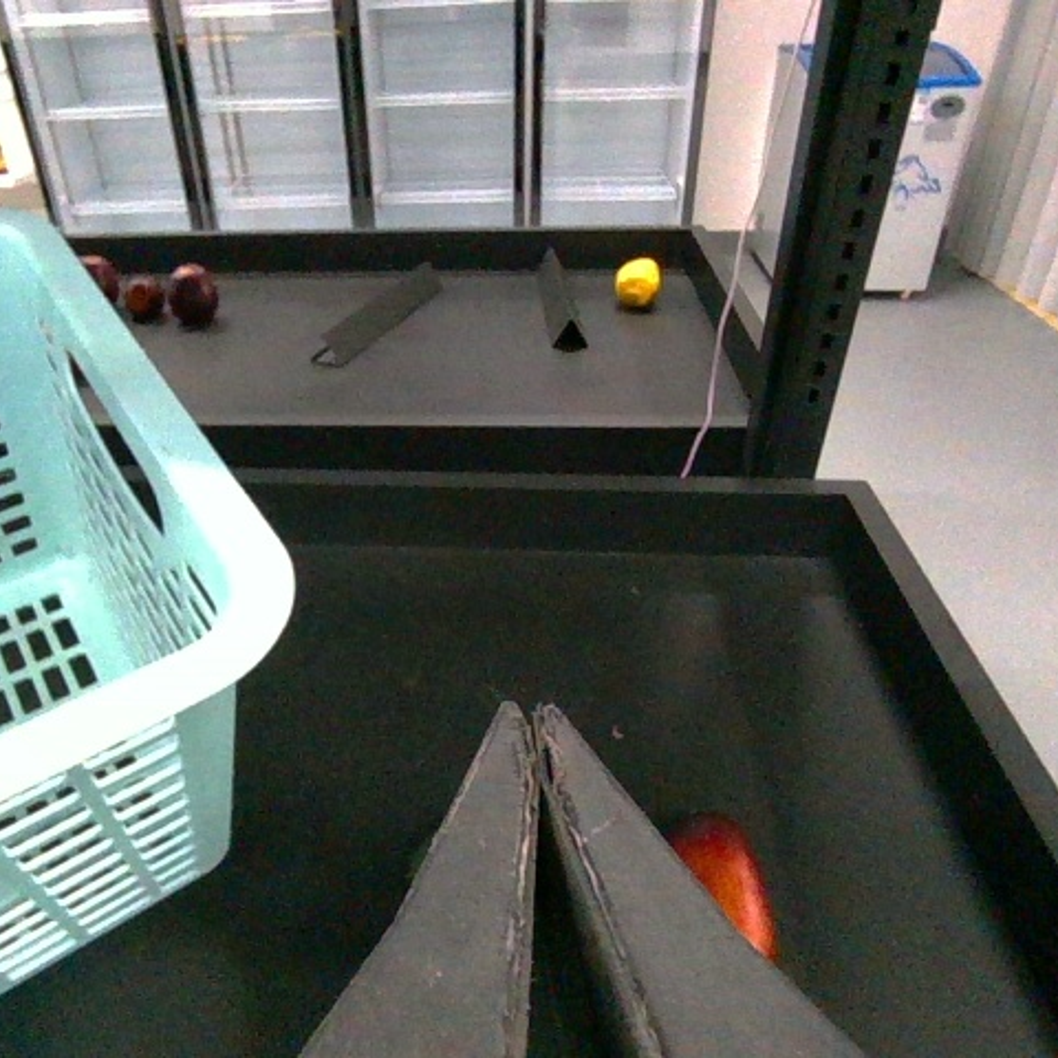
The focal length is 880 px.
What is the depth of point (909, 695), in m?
0.63
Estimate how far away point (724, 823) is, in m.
0.51
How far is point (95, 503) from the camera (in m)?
0.40
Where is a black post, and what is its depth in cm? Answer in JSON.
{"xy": [869, 45], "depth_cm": 59.5}
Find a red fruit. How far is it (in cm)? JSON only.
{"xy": [713, 847], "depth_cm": 48.9}
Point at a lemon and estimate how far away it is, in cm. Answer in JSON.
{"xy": [640, 276], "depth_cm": 128.6}
